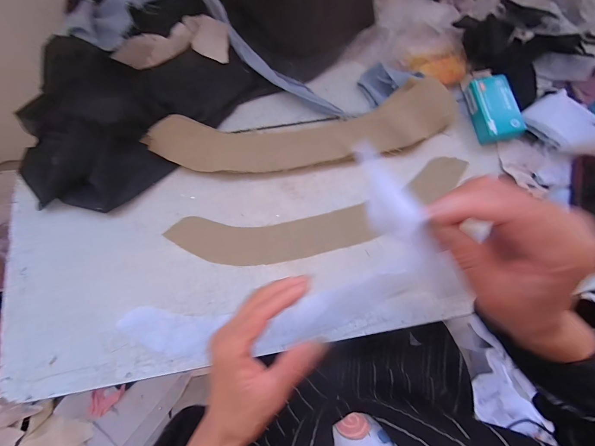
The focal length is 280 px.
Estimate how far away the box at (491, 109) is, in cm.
44.5
